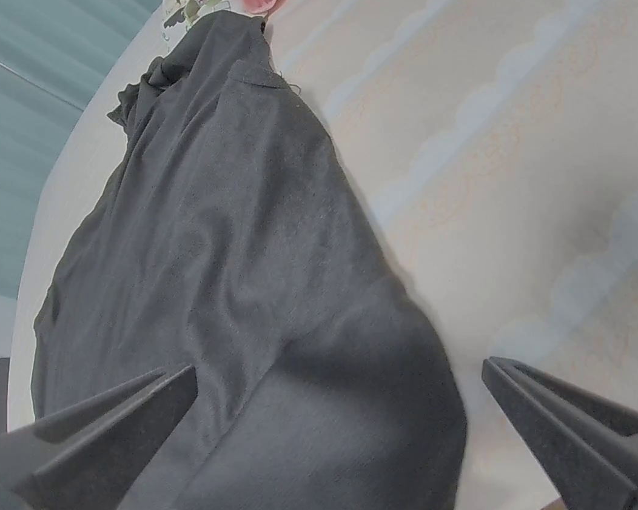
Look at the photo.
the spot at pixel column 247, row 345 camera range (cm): 15
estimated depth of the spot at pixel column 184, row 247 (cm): 19
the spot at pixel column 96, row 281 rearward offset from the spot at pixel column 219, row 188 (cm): 12
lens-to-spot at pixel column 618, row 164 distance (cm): 8
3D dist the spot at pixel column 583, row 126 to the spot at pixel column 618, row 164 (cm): 2
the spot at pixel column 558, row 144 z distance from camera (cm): 9
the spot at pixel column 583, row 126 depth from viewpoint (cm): 9
